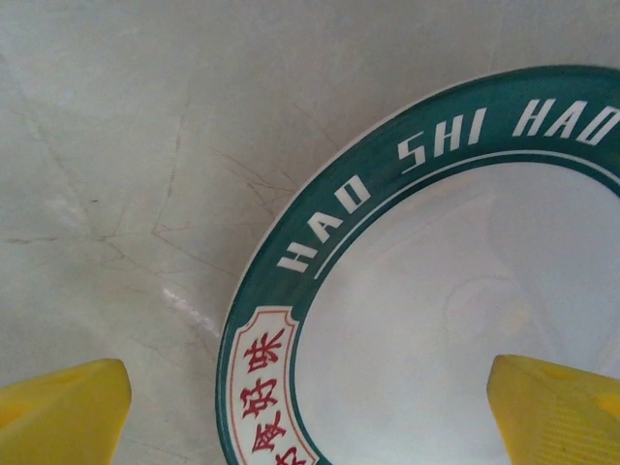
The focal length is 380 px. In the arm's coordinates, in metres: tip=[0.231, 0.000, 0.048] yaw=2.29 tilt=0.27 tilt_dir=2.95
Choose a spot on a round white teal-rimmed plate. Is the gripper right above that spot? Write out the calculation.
Round white teal-rimmed plate: at (452, 242)
Spot straight below the gripper: (292, 335)
Gap right in the image ≈ 0.052 m
Gap up in the image ≈ 0.023 m
Image right, in the arm's axes = (cos(yaw), sin(yaw)) = (cos(2.29), sin(2.29)) = (-0.659, 0.752)
Image up, in the arm's axes = (-sin(yaw), cos(yaw)) = (-0.752, -0.659)
Move = gap right × image right + gap up × image up = 0.052 × (-0.659, 0.752) + 0.023 × (-0.752, -0.659) = (-0.052, 0.024) m
Goal = tip + move = (0.231, 0.000) + (-0.052, 0.024) = (0.179, 0.024) m
Distance to move = √((-0.052)² + 0.024²) = 0.057 m
Lined up (within 0.02 m)? 0.057 ≥ 0.02, so no
